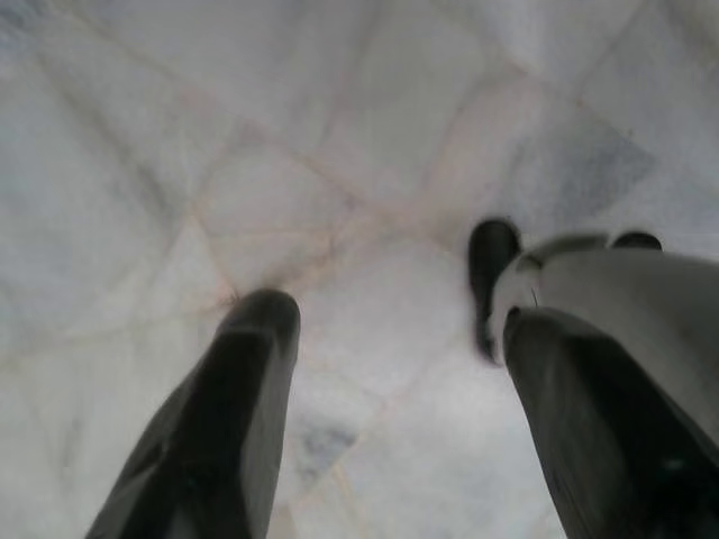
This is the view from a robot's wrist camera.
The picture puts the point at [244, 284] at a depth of 0.650 metres.
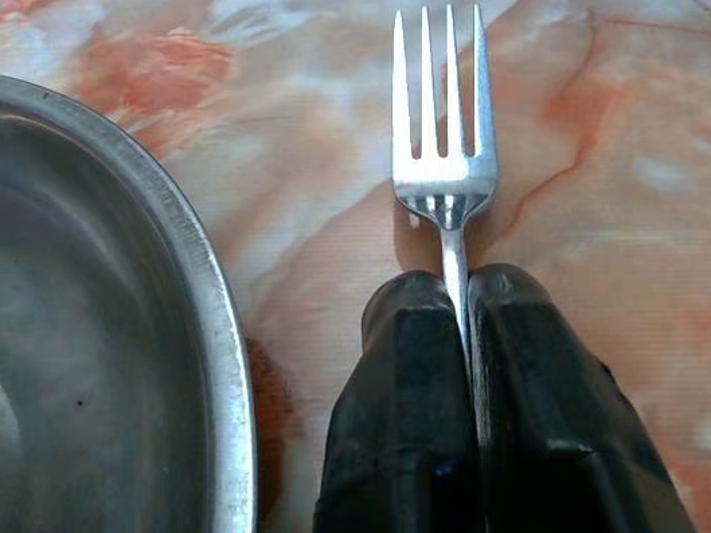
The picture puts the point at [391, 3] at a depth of 0.187 metres.
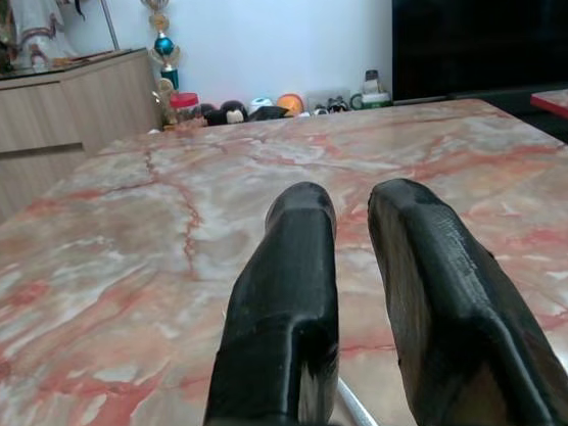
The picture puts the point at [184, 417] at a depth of 0.282 metres.
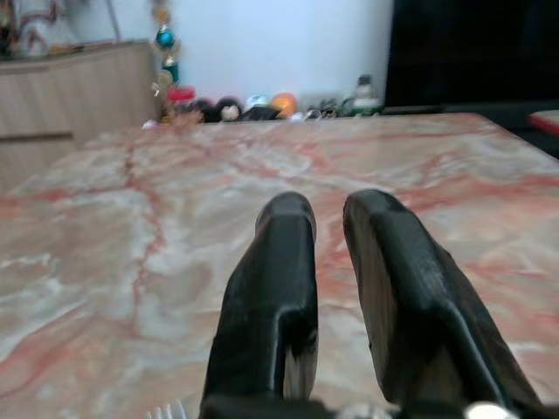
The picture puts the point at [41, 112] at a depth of 0.859 metres.
